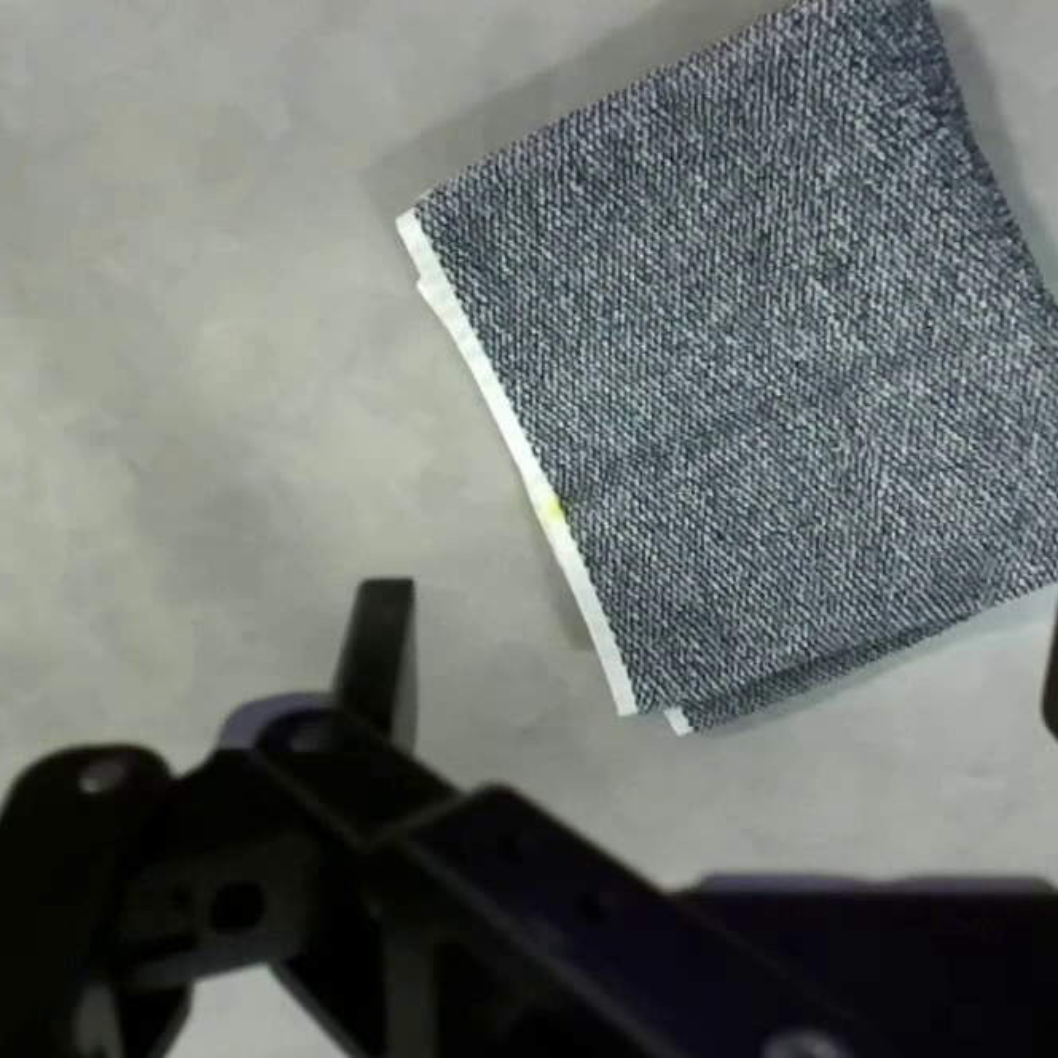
Width across the gray towel at [732, 287], please.
To fit around the gray towel at [732, 287], the fingers should spread 7.9 in.
